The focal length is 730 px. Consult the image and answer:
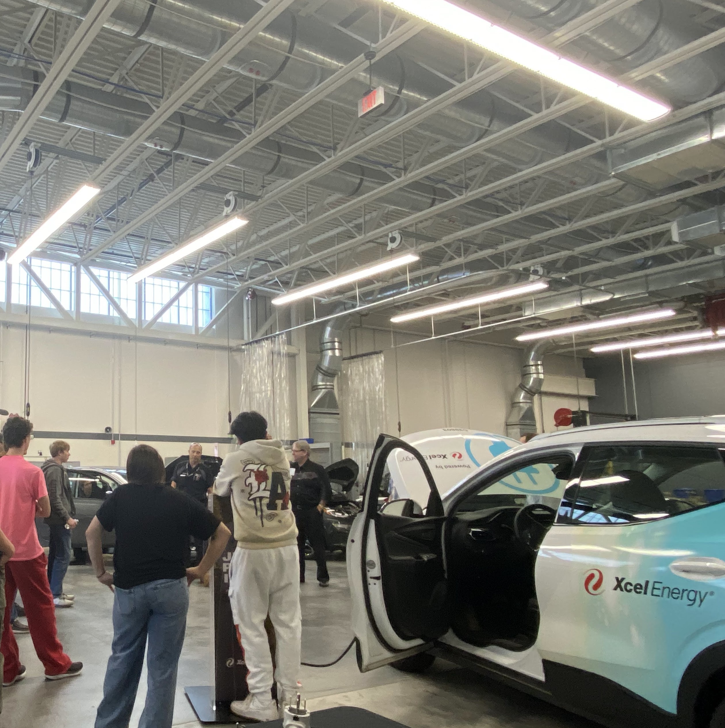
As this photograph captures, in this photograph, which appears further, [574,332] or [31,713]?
[574,332]

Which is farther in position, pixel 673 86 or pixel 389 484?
pixel 389 484

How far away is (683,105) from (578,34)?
2571 mm

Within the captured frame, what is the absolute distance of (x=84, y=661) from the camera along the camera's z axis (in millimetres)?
4879

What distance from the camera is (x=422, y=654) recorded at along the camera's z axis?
4.48m

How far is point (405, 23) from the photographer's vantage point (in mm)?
5891

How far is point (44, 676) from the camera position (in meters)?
4.47

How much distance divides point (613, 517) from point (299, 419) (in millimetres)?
13046

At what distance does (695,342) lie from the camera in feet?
64.7

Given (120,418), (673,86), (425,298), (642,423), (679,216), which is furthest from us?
(425,298)

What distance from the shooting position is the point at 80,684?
171 inches

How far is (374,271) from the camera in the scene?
10.9 meters

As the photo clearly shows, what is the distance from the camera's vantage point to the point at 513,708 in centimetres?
392

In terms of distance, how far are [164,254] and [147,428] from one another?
533cm

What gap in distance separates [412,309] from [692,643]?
14.8m

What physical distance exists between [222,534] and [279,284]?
36.6 ft

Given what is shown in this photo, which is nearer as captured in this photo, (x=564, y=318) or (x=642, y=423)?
(x=642, y=423)

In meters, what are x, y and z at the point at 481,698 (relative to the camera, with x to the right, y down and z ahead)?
(0.67, 1.88, 4.09)

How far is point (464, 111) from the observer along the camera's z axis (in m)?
7.57

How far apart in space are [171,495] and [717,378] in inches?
782

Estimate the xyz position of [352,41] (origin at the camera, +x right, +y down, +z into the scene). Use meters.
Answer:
(-0.09, -2.95, 6.65)

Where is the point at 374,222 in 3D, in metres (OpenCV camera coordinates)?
(0.19, -2.21, 11.32)

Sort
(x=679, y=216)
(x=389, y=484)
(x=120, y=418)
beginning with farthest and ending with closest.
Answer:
1. (x=120, y=418)
2. (x=679, y=216)
3. (x=389, y=484)
